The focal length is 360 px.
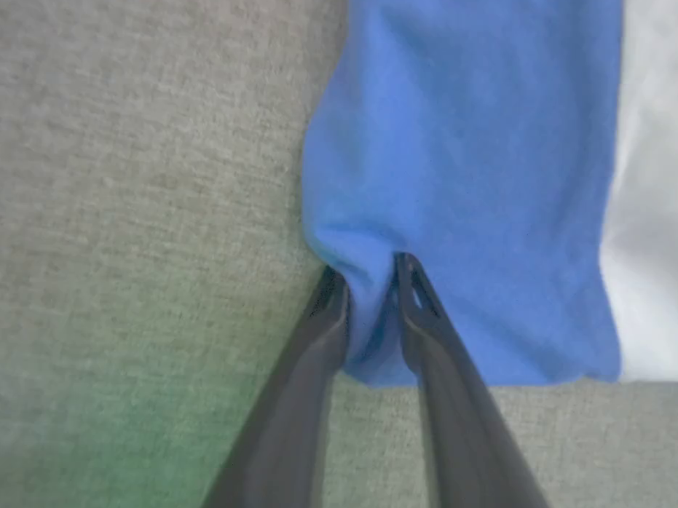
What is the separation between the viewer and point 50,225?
8.4 centimetres

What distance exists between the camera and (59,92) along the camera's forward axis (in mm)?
85

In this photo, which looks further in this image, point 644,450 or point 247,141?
point 644,450

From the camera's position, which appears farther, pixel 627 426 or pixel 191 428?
pixel 627 426

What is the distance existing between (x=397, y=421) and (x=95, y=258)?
9.2 cm

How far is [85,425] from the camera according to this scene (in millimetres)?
87

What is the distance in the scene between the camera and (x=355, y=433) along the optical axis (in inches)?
4.12

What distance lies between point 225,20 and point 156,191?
4.9 centimetres

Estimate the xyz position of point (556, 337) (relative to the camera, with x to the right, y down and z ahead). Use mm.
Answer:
(69, 27, 111)

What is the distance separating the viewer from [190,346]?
93 millimetres

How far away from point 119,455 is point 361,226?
83 mm

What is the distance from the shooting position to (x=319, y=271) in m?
0.10

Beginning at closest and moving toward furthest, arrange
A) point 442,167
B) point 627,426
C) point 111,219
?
1. point 111,219
2. point 442,167
3. point 627,426

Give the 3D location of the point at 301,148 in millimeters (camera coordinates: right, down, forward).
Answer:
(-10, -30, 99)

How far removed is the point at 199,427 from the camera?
9.4 cm

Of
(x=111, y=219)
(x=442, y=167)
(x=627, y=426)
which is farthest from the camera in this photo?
(x=627, y=426)

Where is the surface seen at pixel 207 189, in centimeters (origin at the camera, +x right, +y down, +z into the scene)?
(-3.3, -1.7, 9.3)

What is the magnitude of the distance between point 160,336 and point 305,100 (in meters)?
0.07

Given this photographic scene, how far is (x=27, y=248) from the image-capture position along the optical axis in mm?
83

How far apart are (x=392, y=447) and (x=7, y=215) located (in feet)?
0.38

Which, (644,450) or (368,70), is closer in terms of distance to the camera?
(368,70)

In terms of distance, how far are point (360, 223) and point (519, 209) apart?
0.05 meters

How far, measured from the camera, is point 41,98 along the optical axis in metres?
0.08
